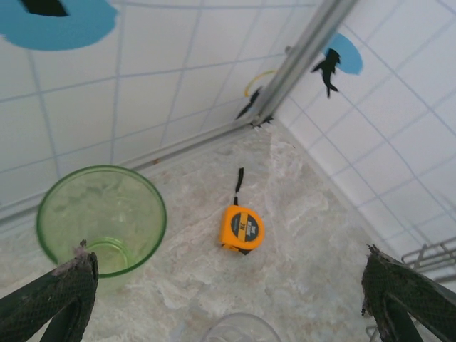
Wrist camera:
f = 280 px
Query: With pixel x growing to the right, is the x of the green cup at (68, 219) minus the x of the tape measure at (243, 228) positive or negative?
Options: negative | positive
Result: negative
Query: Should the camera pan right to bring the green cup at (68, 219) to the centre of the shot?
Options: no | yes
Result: no
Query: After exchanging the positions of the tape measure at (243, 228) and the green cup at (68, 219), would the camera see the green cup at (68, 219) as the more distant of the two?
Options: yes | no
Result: yes
